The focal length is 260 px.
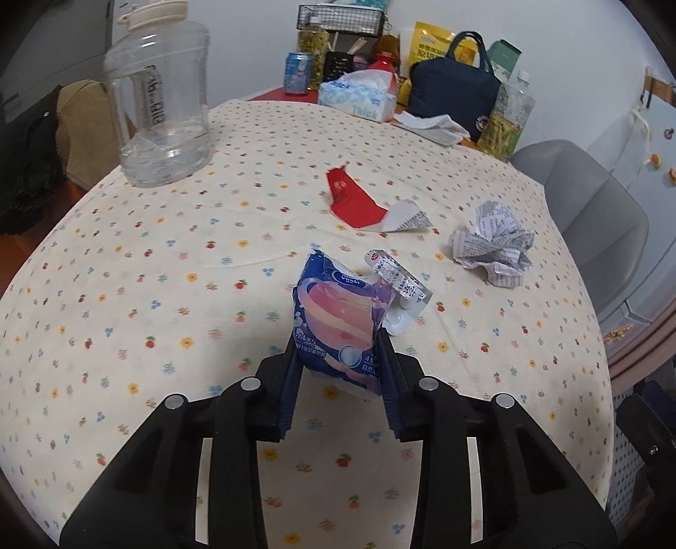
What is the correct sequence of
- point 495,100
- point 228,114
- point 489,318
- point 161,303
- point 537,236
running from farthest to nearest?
1. point 495,100
2. point 228,114
3. point 537,236
4. point 489,318
5. point 161,303

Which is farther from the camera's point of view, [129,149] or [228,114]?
[228,114]

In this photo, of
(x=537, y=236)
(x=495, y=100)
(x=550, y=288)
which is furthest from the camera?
(x=495, y=100)

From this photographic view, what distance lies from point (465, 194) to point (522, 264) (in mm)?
148

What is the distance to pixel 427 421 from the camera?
6.4cm

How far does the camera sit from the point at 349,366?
3.89 inches

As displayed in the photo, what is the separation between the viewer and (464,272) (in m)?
0.204

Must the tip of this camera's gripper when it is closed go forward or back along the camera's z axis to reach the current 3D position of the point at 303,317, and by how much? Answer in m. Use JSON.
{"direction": "back", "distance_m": 0.023}

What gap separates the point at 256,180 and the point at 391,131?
285mm

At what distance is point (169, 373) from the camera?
0.380 feet

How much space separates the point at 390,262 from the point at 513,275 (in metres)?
0.123

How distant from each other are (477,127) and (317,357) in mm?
634

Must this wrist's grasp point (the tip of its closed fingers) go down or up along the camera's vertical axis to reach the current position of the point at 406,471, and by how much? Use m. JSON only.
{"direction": "down", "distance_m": 0.071}

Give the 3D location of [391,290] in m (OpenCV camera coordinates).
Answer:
(0.028, 0.010, 0.134)

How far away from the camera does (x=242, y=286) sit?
0.163 metres

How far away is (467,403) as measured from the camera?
70mm

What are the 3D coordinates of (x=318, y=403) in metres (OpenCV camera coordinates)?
(-0.010, 0.070, 0.124)

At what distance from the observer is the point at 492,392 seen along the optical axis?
0.137 m

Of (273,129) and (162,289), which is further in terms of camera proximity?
(273,129)

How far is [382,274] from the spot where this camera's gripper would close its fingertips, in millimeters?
42

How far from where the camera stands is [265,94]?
52.4 centimetres

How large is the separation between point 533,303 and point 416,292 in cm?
15.8

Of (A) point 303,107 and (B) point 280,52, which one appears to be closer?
(A) point 303,107

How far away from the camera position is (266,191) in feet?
0.764

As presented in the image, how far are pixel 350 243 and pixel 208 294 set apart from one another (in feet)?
0.369

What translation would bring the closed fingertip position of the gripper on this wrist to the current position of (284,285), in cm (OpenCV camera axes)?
(-3.5, -2.5, 3.9)

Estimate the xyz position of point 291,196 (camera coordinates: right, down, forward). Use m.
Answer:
(-0.043, -0.070, 0.234)
